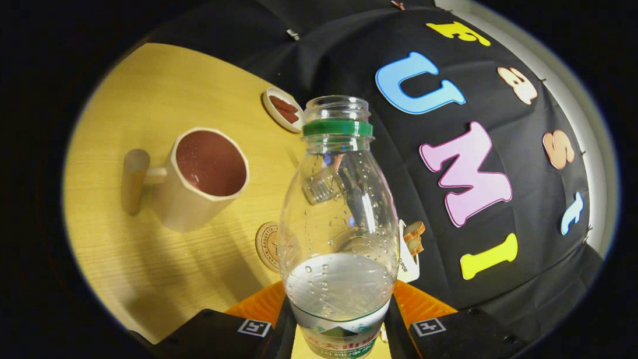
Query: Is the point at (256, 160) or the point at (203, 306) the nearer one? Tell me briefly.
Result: Going with the point at (203, 306).
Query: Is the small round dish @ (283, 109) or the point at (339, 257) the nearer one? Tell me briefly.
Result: Going with the point at (339, 257).
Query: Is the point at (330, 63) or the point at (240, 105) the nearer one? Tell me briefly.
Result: Going with the point at (240, 105).
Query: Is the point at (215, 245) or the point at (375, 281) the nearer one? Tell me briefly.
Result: Going with the point at (375, 281).
